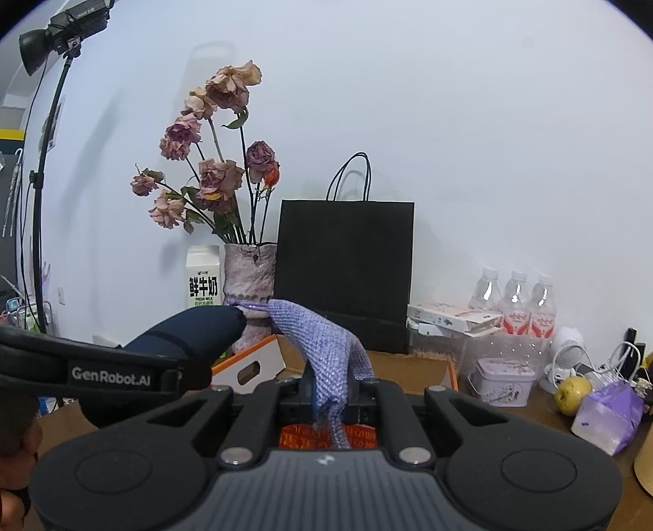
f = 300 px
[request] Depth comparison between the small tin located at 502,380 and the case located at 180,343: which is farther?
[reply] the small tin
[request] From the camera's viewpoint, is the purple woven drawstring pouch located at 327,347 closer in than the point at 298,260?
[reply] yep
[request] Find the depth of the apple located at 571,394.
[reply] 35.9 centimetres
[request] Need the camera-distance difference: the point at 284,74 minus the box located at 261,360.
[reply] 9.3 centimetres
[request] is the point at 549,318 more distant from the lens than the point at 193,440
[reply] yep
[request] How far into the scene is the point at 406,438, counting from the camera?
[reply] 6.3 centimetres
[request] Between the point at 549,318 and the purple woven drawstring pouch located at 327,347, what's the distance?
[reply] 56.1 centimetres
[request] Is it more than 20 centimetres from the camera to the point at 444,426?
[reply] nope
